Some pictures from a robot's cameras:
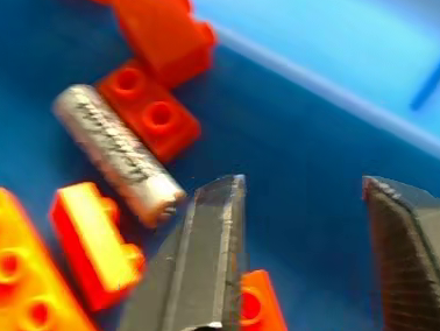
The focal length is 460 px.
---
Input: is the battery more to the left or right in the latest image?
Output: left
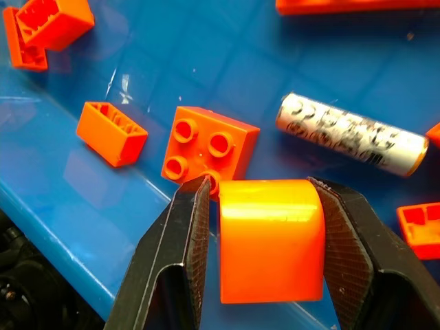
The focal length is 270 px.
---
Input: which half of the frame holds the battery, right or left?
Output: right
